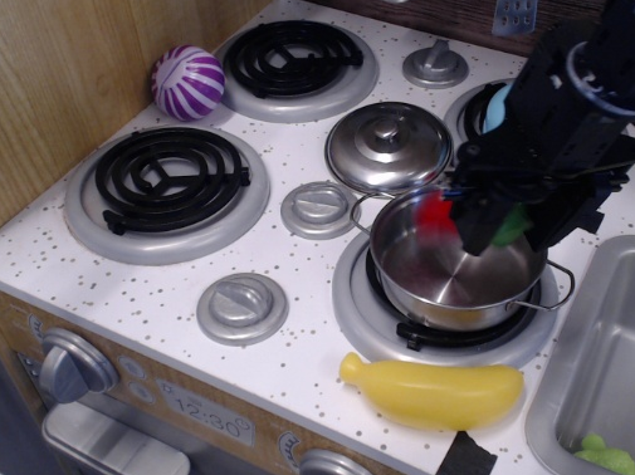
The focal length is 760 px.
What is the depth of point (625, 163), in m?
0.354
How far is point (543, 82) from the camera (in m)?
0.326
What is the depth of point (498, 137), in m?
0.333
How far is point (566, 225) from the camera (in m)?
0.377
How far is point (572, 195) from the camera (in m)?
0.370
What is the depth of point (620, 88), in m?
0.292
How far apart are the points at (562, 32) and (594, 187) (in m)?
0.080
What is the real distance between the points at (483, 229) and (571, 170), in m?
0.048
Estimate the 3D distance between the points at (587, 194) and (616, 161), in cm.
2.1
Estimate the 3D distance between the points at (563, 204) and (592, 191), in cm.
2.0
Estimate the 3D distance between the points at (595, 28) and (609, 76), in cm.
4.1
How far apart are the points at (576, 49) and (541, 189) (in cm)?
7.2
